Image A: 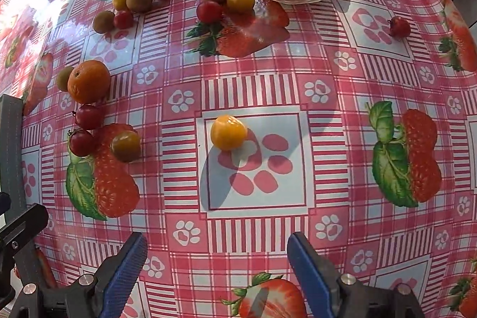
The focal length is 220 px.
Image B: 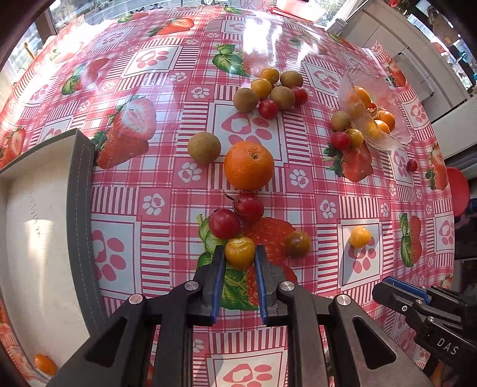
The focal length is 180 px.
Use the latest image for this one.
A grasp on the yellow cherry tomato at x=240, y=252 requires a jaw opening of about 2 cm.
